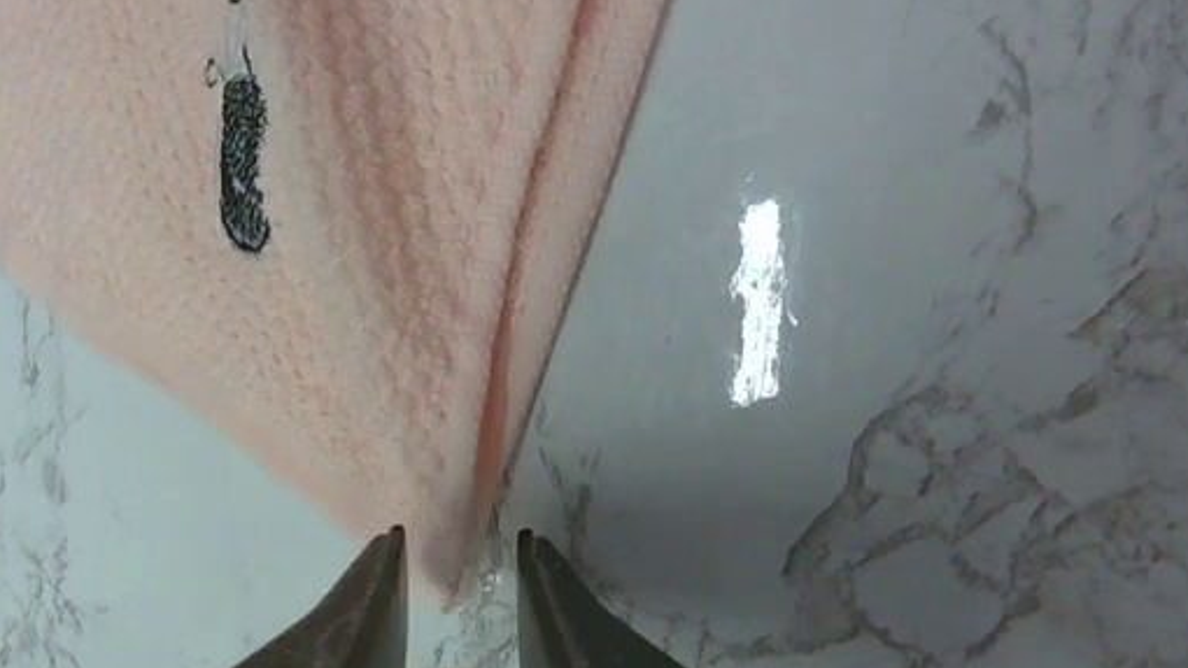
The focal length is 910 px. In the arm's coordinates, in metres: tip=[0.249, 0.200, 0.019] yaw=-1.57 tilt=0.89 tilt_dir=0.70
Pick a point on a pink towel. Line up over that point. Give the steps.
Pink towel: pixel (283, 124)
Going straight down, the gripper lands at: (484, 547)
Error right in the picture ≈ -0.036 m
Error up in the picture ≈ 0.069 m
Picture right, in the arm's axes = (cos(yaw), sin(yaw)) = (cos(-1.57), sin(-1.57)) = (0.001, -1.000)
Picture up, in the arm's axes = (-sin(yaw), cos(yaw)) = (1.000, 0.001)
Move = error right · picture right + error up · picture up = -0.036 · (0.001, -1.000) + 0.069 · (1.000, 0.001) = (0.069, 0.036) m
Goal = tip + move = (0.249, 0.200) + (0.069, 0.036) = (0.318, 0.236) m
Distance to move = √(0.069² + 0.036²) = 0.078 m
Lined up before the move (within 0.02 m)? 0.078 ≥ 0.02, so no
